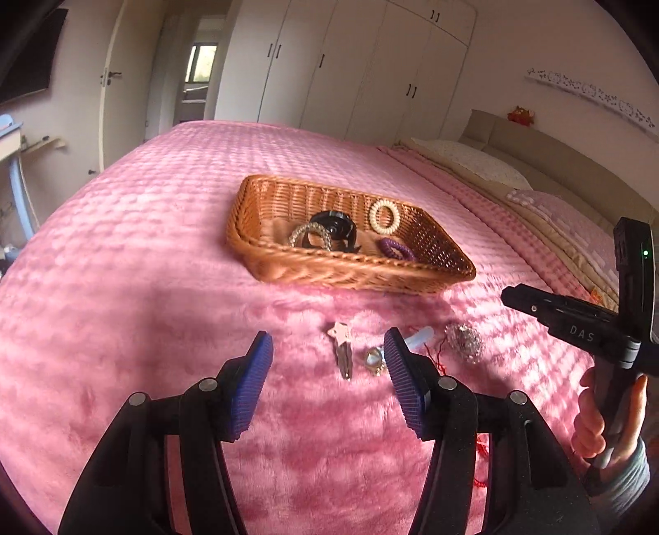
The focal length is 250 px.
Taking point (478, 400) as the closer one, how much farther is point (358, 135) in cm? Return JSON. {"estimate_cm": 192.4}
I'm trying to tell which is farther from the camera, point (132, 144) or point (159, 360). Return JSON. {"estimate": "point (132, 144)"}
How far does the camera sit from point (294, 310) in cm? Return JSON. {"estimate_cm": 23.5}
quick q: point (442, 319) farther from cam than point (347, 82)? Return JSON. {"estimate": false}
